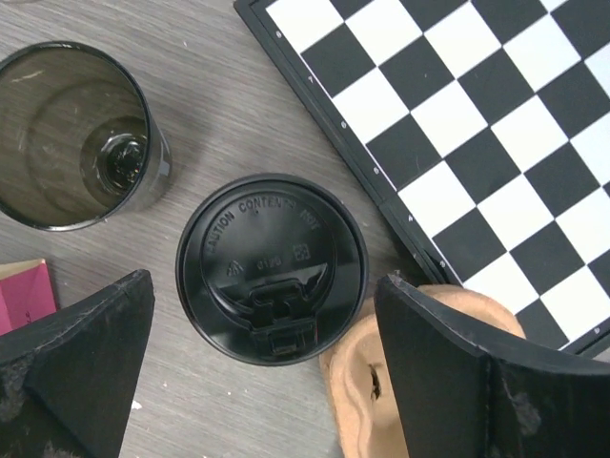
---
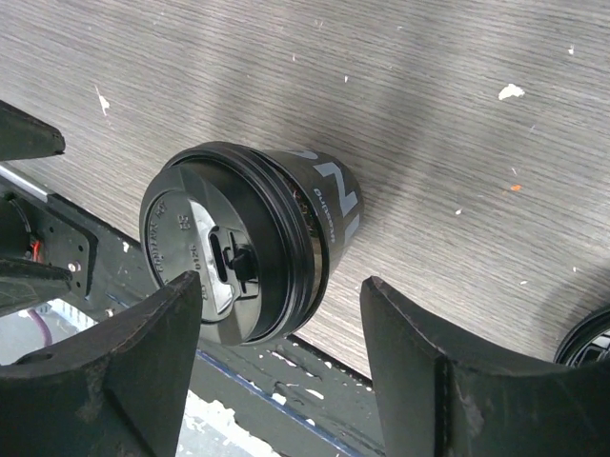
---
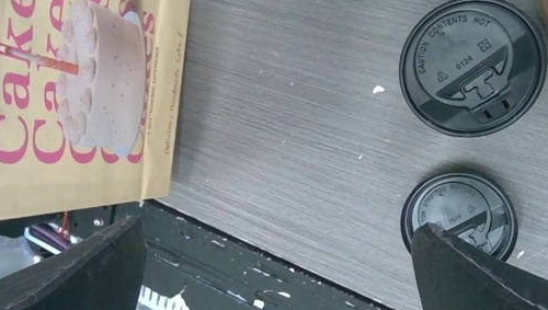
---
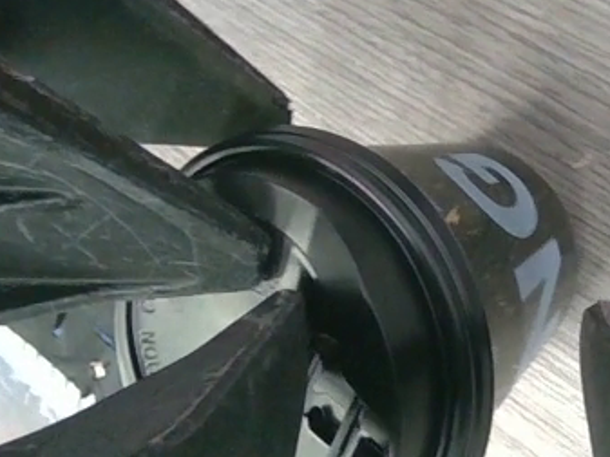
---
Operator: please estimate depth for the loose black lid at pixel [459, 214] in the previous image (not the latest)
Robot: Roughly 39.5 centimeters from the viewpoint.
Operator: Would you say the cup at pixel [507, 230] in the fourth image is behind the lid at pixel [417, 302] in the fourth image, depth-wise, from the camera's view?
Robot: Yes
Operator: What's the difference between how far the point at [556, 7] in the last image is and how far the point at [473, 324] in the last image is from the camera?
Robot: It's 6.2 centimeters farther away.
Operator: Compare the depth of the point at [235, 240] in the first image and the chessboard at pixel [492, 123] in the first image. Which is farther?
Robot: That would be the chessboard at pixel [492, 123] in the first image.
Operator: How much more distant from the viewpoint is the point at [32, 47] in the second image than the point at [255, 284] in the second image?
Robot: The gap is 18.4 centimeters.
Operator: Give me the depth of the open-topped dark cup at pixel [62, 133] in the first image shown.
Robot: 23.6 centimeters.
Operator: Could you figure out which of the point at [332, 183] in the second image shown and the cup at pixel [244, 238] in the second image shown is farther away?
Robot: My answer is the point at [332, 183] in the second image shown.
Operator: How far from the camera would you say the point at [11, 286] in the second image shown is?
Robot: That's 14.5 centimeters.
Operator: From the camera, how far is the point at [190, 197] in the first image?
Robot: That's 27.9 centimeters.
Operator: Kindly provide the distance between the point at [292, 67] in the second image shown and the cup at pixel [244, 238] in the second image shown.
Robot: Around 13.8 centimeters.
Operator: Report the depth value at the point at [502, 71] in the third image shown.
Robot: Roughly 29.1 centimeters from the viewpoint.
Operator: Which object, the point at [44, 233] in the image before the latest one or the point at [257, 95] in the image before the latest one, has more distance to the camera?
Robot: The point at [44, 233] in the image before the latest one is further away.
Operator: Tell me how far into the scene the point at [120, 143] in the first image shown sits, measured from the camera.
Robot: Somewhere near 27.4 centimeters.
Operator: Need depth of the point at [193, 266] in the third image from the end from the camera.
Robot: About 16.6 centimeters.
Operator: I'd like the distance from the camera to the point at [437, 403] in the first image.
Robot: Maybe 9.8 centimeters.
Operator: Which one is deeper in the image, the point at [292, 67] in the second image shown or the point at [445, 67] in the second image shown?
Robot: The point at [292, 67] in the second image shown is farther.
